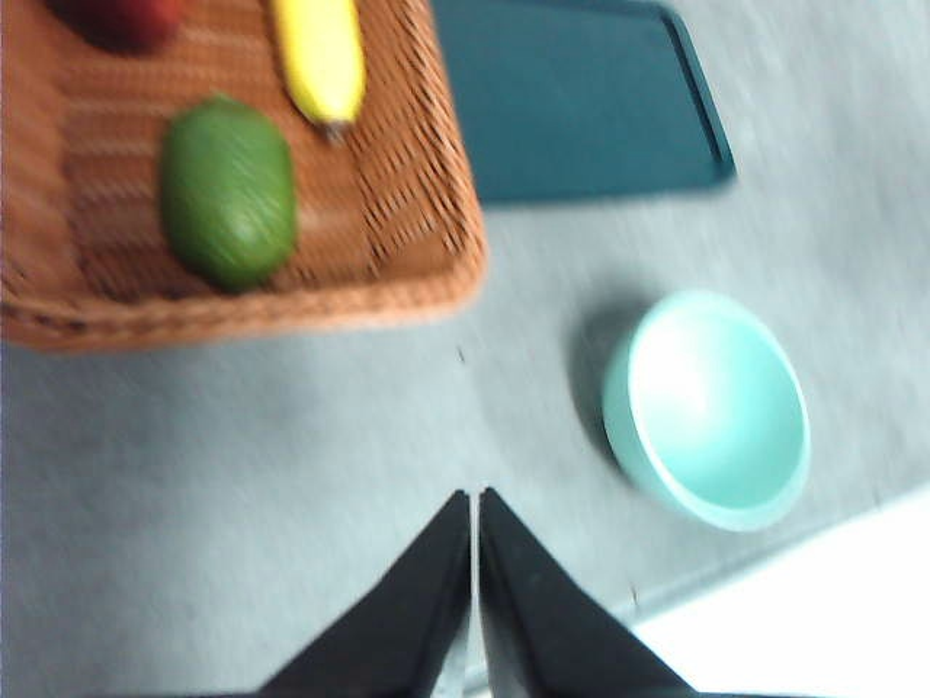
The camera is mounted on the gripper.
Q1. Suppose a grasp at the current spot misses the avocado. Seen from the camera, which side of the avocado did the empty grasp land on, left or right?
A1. right

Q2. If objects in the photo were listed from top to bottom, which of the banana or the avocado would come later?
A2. the avocado

